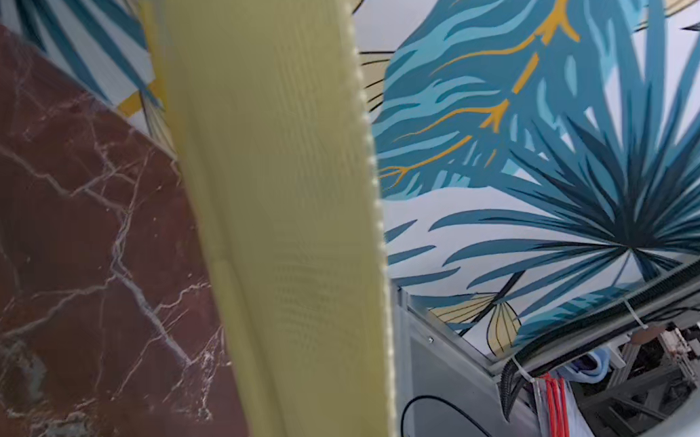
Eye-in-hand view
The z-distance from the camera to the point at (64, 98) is 38 centimeters.
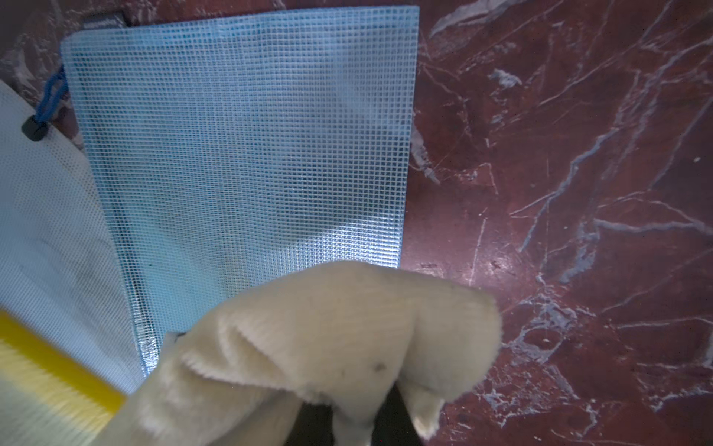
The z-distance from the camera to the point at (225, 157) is 18 centimeters.
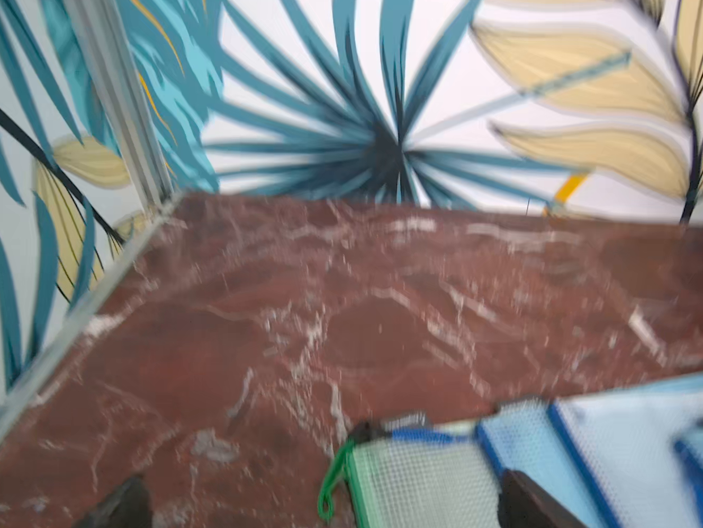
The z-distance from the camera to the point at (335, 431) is 23 centimeters.
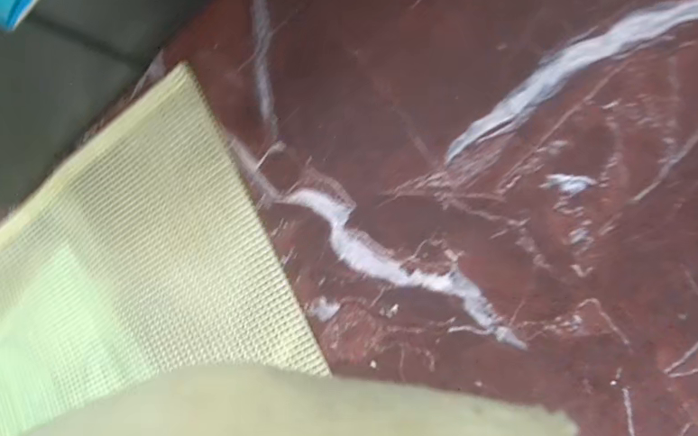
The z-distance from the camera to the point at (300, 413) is 8 centimeters.
